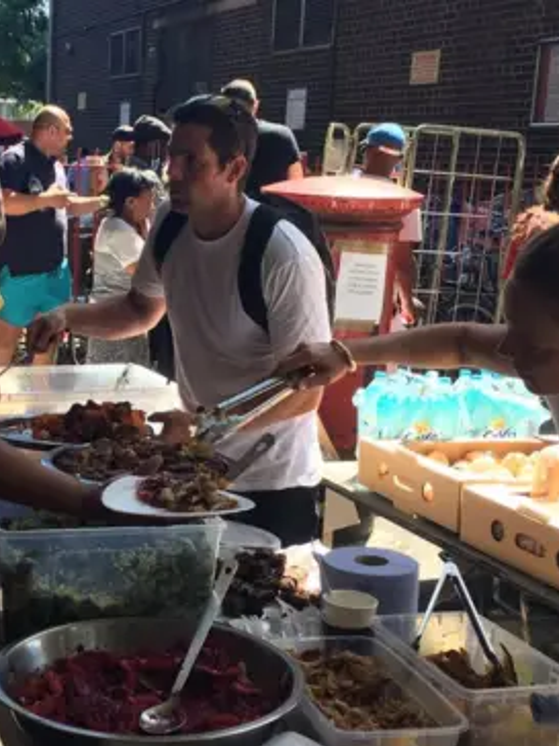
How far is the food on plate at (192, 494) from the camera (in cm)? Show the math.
Opposite edges: (139, 500), (234, 501)
True size ≈ 18.3 cm
Size in pixels = √((234 − 139)² + (501 − 500)²) = 95 px
Focal length ≈ 1060 px
Depth = focal length × true size / size in pixels = 1060 × 18.3 / 95 = 204.2 cm
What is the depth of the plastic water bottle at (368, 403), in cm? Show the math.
Opposite edges: (371, 369), (364, 435)
True size ≈ 25.7 cm
Size in pixels = √((371 − 364)² + (435 − 369)²) = 66 px
Depth = focal length × true size / size in pixels = 1060 × 25.7 / 66 = 412.8 cm
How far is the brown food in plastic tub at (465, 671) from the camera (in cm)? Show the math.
Opposite edges: (427, 660), (512, 659)
True size ≈ 15.2 cm
Size in pixels = √((512 − 427)² + (660 − 659)²) = 85 px
Depth = focal length × true size / size in pixels = 1060 × 15.2 / 85 = 189.6 cm
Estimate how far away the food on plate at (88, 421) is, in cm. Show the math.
Opposite edges: (30, 429), (144, 415)
True size ≈ 31.0 cm
Size in pixels = √((144 − 30)² + (429 − 415)²) = 115 px
Depth = focal length × true size / size in pixels = 1060 × 31.0 / 115 = 285.7 cm
